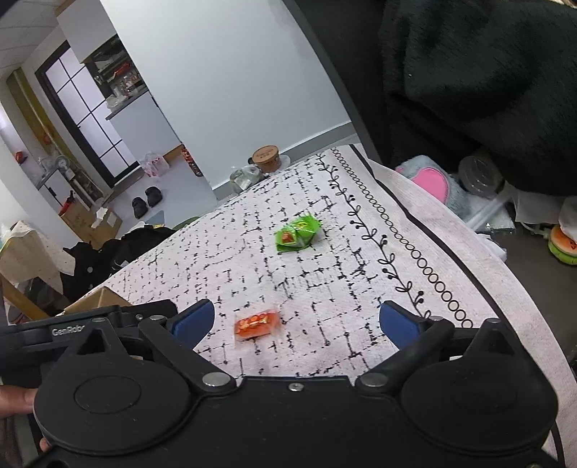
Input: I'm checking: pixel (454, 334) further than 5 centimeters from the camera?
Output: Yes
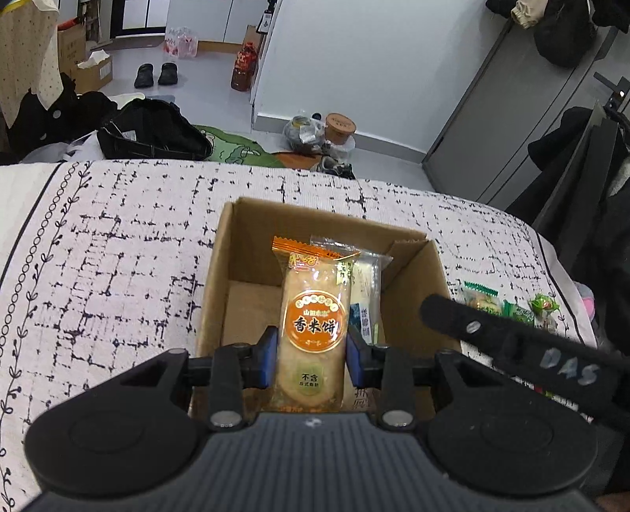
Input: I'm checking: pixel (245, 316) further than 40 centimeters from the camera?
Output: No
